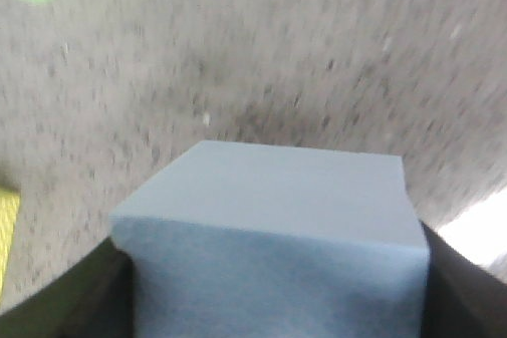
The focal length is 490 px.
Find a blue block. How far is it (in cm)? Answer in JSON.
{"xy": [279, 257], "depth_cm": 8.9}
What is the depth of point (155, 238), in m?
0.093
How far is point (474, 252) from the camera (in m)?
0.215
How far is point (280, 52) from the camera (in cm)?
22.9
